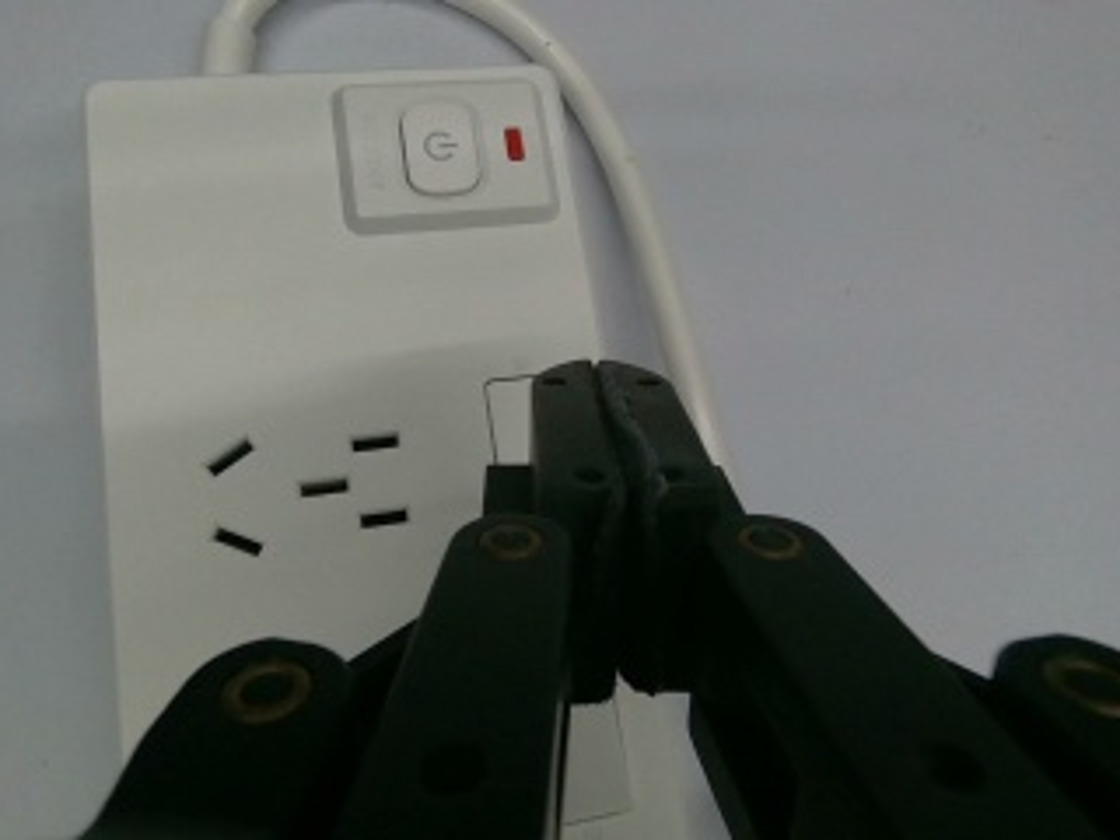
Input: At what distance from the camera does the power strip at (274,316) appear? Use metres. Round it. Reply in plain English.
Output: The range from the camera to the power strip at (274,316) is 0.13m.
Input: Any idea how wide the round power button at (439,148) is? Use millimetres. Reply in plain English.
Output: From the image, the width of the round power button at (439,148) is estimated at 13mm.
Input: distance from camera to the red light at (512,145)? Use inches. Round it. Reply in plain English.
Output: The distance between the lens and the red light at (512,145) is 5in.
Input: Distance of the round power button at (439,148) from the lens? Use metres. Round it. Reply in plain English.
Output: The round power button at (439,148) is at a depth of 0.14m.
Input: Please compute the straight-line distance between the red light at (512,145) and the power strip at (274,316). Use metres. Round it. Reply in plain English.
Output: The distance of the red light at (512,145) from the power strip at (274,316) is about 0.05m.
